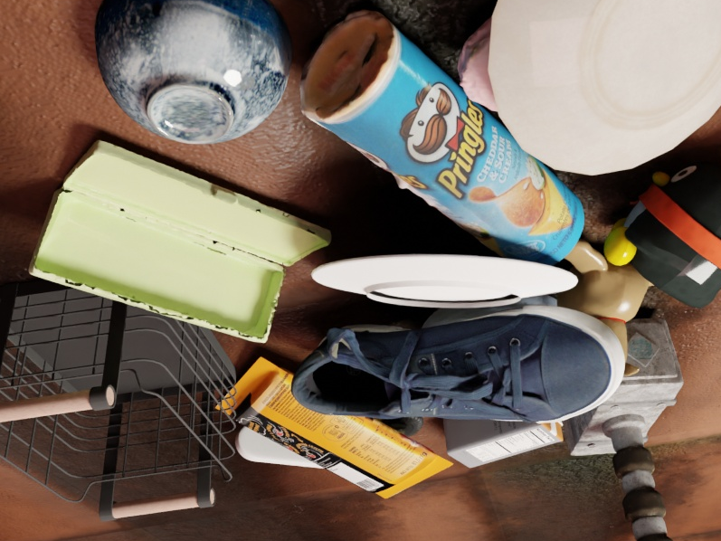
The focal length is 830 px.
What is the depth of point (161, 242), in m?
0.59
